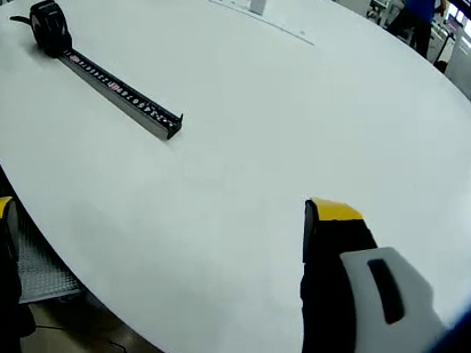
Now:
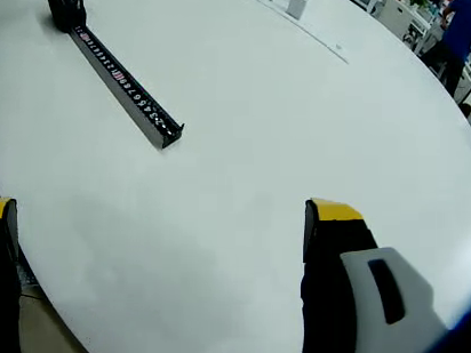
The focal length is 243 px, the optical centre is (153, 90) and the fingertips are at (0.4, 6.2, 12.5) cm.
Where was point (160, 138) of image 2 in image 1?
[164, 130]
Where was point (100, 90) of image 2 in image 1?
[98, 102]
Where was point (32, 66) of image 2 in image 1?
[30, 90]
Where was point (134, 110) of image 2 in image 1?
[135, 112]
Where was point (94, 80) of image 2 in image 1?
[90, 94]
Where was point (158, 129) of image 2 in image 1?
[161, 124]
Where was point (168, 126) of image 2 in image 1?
[169, 119]
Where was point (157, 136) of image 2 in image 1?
[160, 130]
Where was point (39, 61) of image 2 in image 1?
[34, 84]
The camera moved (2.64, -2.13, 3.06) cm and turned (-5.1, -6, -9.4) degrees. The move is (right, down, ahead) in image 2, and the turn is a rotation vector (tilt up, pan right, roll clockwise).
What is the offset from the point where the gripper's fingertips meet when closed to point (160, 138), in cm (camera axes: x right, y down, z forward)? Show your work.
Same point in image 1: (164, 130)
Lens distortion: small
Corrected for the turn = (164, 130) rotated by (5.1, 6, 9.4) degrees = (184, 112)
Disparity in y = 112 - 138 = -26 px
Pixels from centre = 112 - 90 = 22 px
Depth = (focal length · move down - pixels from centre · move ahead) / disparity = (243 · (-2.13) - 22 · 3.06) / (-26) = (-517.59 - 67.32) / (-26) = -584.91 / (-26) = 22.5 cm
Right of the camera = (x - centre x) · depth / focal length = (160 - 153) · 22.5 / 243 = 0.6 cm
Down from the camera = (y - centre y) · depth / focal length = (138 - 90) · 22.5 / 243 = 4.4 cm
Offset = (right, down, depth) - fingertips = (0.6, 4.4, 22.5) - (0.4, 6.2, 12.5) = (0.2, -1.8, 10.0) cm
Between the fingers? no
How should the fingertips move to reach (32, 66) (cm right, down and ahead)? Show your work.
Same point in image 1: (30, 90)
Lens distortion: large, but it mostly cancels out here
Corrected for the turn = (30, 90) rotated by (5.1, 6, 9.4) degrees = (63, 52)
Disparity in x = 63 - 32 = 31 px
Pixels from centre = 63 - 153 = -90 px
Depth = (focal length · move right - pixels from centre · move ahead) / disparity = (243 · 2.64 - (-90) · 3.06) / 31 = (641.52 - (-275.4)) / 31 = 916.92 / 31 = 29.6 cm
Right of the camera ≈ -16.1 cm
Down from the camera ≈ -3.1 cm
Offset = (right, down, depth) - fingertips = (-16.1, -3.1, 29.6) - (0.4, 6.2, 12.5) = (-16.5, -9.3, 17.1) cm
Between the fingers? no
